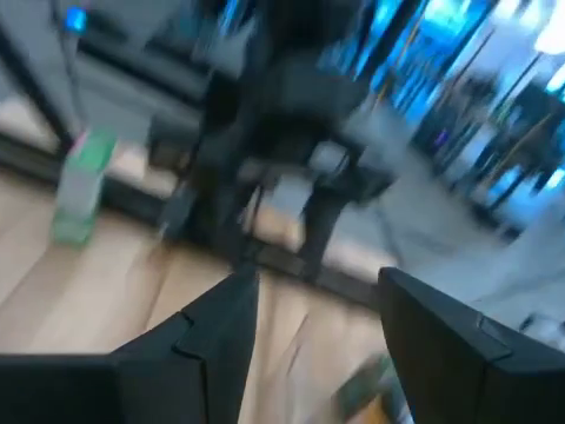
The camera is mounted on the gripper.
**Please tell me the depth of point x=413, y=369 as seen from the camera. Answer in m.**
The depth is 0.082 meters.

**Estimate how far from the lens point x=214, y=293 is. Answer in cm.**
Somewhere near 8.5 centimeters.

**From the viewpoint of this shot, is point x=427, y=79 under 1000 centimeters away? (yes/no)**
Yes.

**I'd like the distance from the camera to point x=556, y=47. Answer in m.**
It's about 3.883 meters away.

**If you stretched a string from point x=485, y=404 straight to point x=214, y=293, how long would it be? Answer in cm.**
Somewhere around 5.5 centimeters.

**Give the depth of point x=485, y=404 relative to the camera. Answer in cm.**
Point x=485, y=404 sits about 5.7 centimeters away.

